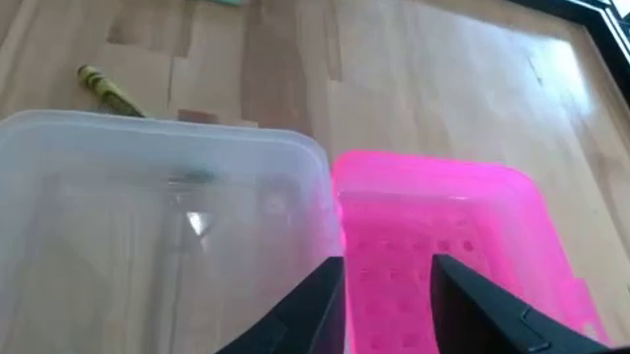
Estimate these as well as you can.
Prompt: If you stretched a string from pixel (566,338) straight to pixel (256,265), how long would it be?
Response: Roughly 16.0 centimetres

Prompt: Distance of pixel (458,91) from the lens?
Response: Roughly 32.6 centimetres

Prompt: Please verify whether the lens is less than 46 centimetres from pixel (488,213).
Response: Yes

